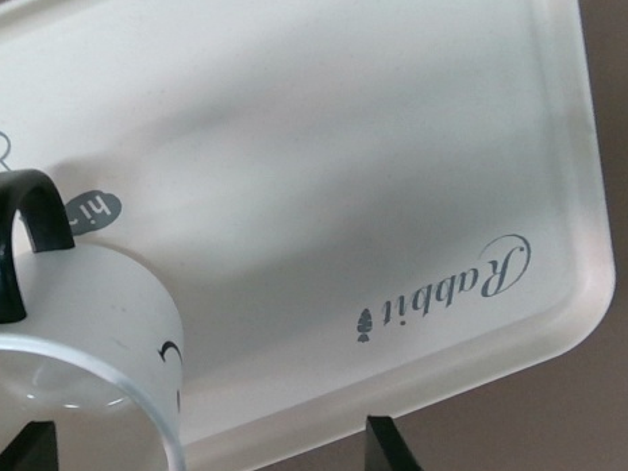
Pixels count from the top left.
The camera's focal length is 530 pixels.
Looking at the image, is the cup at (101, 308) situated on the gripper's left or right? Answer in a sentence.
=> Relative to the end effector, the cup at (101, 308) falls on the left.
